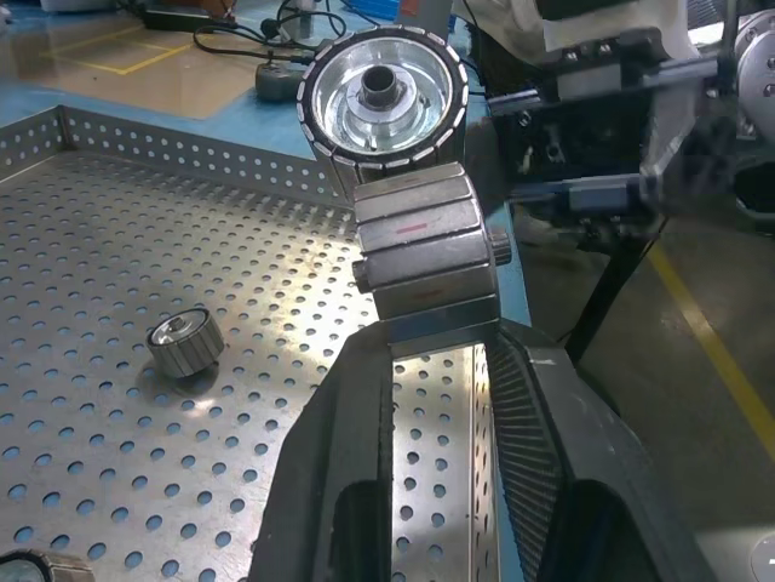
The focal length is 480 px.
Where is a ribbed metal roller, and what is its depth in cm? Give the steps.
Location: (383, 96)
Endpoints: (305, 133), (466, 76)
Apparent size = sqrt((466 - 305)^2 + (133 - 76)^2) = 171 px
True size: about 4.9 cm
Depth = focal length * true size / apparent size = 480 * 4.9 / 171 = 13.8 cm
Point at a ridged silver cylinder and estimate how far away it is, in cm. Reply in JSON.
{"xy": [184, 352], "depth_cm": 23.0}
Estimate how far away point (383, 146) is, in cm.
13.7
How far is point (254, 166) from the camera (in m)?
0.411
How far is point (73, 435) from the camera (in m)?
0.211
